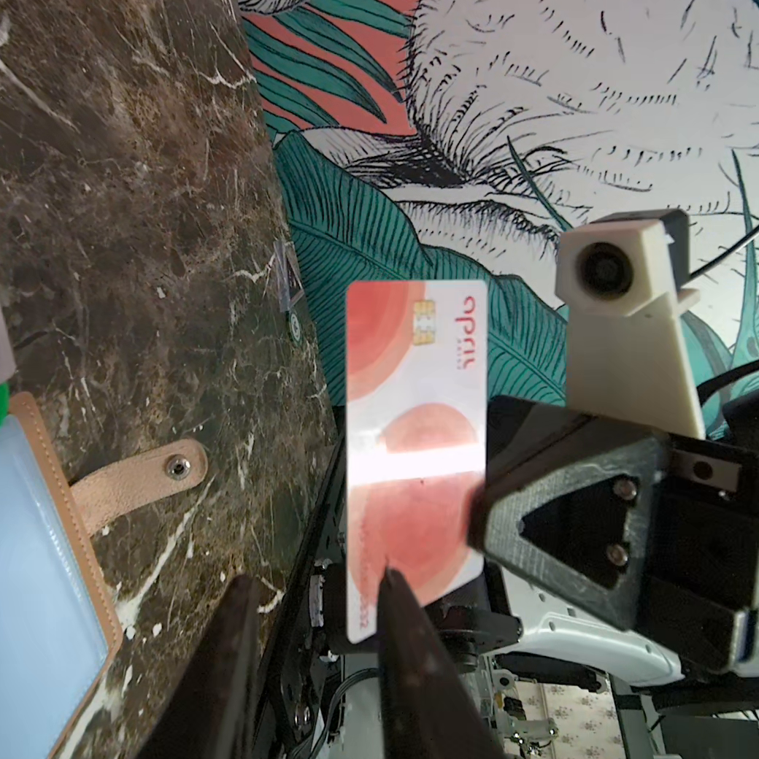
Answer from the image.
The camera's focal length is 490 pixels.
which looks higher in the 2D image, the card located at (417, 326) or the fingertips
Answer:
The card located at (417, 326) is higher in the 2D image.
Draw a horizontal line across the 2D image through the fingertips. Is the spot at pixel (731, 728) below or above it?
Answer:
The spot at pixel (731, 728) appears below the fingertips in the 2D image.
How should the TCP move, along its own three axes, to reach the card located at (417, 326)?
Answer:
Move 2.5cm to the right, 3.3cm up and 4.4cm forward.
